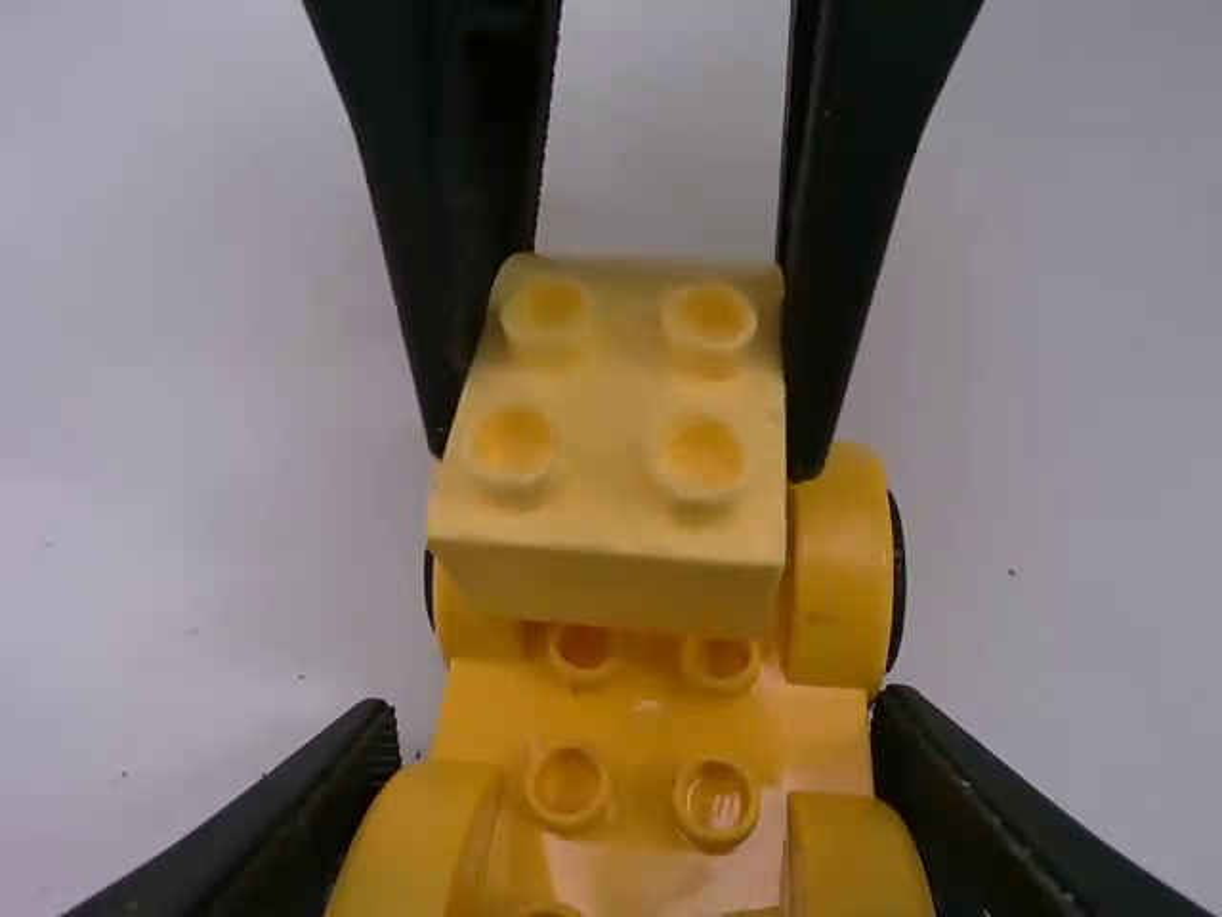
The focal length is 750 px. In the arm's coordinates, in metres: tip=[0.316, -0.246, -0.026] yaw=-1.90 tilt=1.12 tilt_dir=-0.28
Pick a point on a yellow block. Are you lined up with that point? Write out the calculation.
Yellow block: at (608, 491)
Spot straight below the gripper: (631, 736)
Offset right in the image ≈ 0.002 m
Offset up in the image ≈ 0.008 m
Image right, in the arm's axes = (cos(yaw), sin(yaw)) = (cos(-1.90), sin(-1.90)) = (-0.323, -0.946)
Image up, in the arm's axes = (-sin(yaw), cos(yaw)) = (0.946, -0.323)
Move = offset right × image right + offset up × image up = 0.002 × (-0.323, -0.946) + 0.008 × (0.946, -0.323) = (0.007, -0.004) m
New position = tip + move = (0.316, -0.246) + (0.007, -0.004) = (0.323, -0.250) m
Length of the move = √(0.007² + (-0.004)²) = 0.008 m
Lined up (within 0.02 m)? 0.008 < 0.02, so yes
